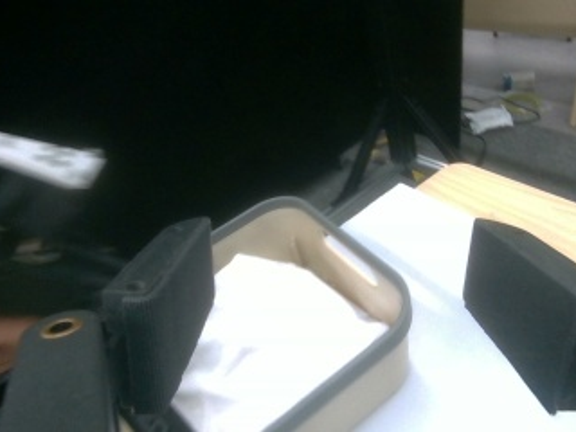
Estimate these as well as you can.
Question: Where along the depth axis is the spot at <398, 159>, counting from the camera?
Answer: about 1.57 m

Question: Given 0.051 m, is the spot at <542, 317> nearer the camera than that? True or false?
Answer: false

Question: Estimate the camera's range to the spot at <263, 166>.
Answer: about 1.38 m

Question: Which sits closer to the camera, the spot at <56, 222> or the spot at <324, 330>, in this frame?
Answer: the spot at <56, 222>

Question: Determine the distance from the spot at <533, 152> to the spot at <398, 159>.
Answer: about 0.50 m

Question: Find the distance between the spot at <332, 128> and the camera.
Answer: about 1.48 m

